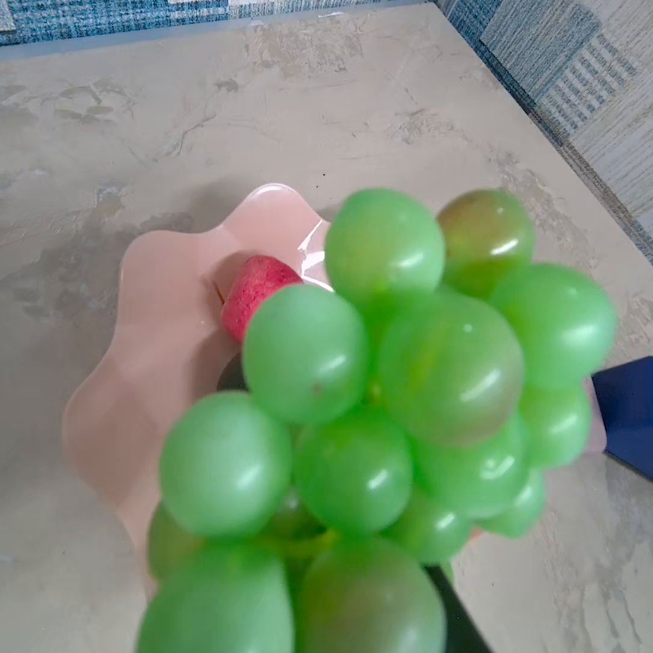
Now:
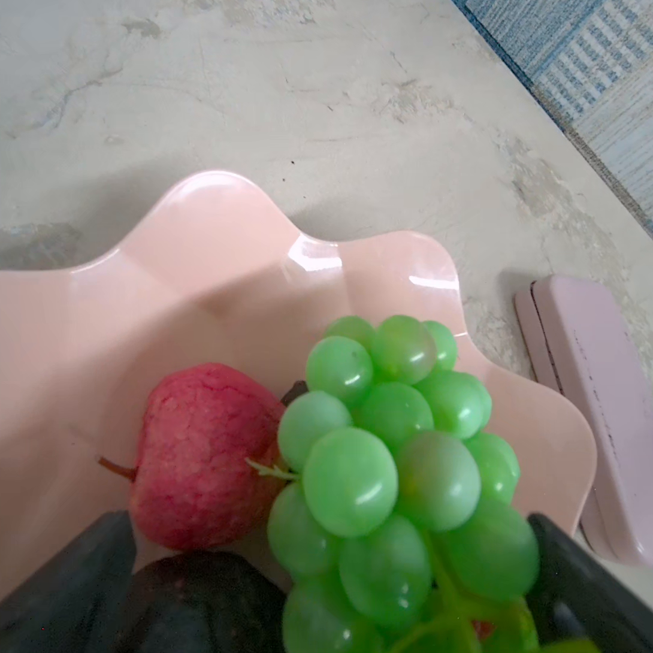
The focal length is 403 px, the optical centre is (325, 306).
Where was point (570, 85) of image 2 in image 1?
[566, 106]
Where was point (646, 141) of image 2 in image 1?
[629, 153]
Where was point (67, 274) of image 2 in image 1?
[198, 236]
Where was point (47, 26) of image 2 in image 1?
[171, 89]
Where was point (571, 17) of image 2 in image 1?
[565, 50]
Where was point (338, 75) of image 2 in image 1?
[362, 110]
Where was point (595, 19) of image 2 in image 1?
[584, 52]
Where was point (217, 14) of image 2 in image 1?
[276, 71]
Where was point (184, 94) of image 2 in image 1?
[253, 130]
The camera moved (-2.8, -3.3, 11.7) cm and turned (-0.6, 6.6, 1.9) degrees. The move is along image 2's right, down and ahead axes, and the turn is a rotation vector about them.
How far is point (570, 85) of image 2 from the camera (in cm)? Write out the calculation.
Same point in image 1: (566, 106)
Lens distortion: small, but non-square pixels can throw off triangulation
Depth by eye ~ 47.5 cm
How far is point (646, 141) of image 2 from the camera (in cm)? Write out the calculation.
Same point in image 1: (629, 153)
Lens distortion: small, but non-square pixels can throw off triangulation
Depth by eye ~ 44.2 cm
